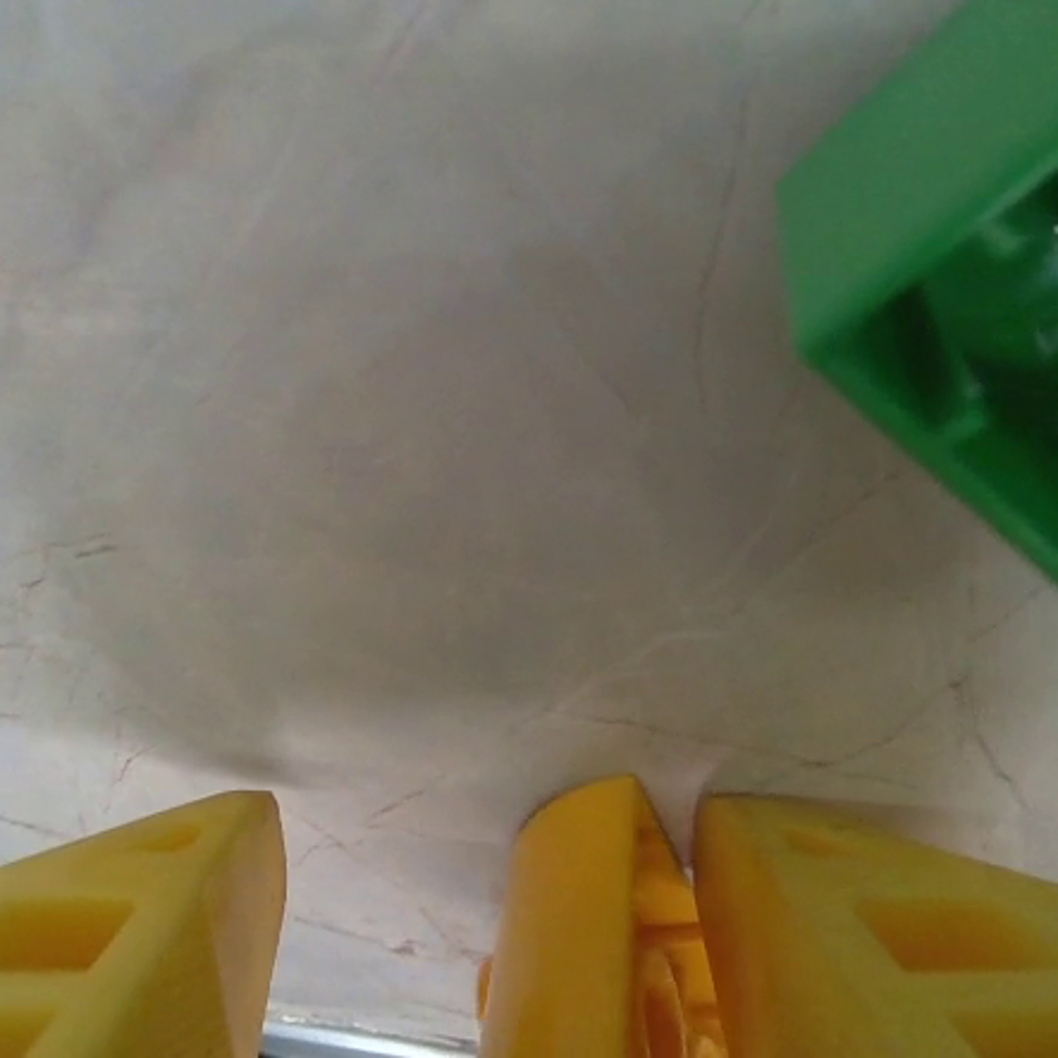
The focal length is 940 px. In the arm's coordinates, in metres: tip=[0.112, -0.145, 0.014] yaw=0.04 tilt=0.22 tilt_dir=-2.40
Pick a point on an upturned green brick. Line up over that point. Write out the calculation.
Upturned green brick: pixel (1049, 321)
Where the gripper would land: (493, 842)
Error right in the image ≈ 0.032 m
Error up in the image ≈ 0.059 m
Image right, in the arm's axes = (cos(yaw), sin(yaw)) = (cos(0.04), sin(0.04)) = (0.999, 0.040)
Image up, in the arm's axes = (-sin(yaw), cos(yaw)) = (-0.040, 0.999)
Move = error right × image right + error up × image up = 0.032 × (0.999, 0.040) + 0.059 × (-0.040, 0.999) = (0.030, 0.060) m
Target = tip + move = (0.112, -0.145) + (0.030, 0.060) = (0.142, -0.085) m
Length of the move = √(0.030² + 0.060²) = 0.067 m
Lined up before the move (within 0.02 m)? 0.067 ≥ 0.02, so no
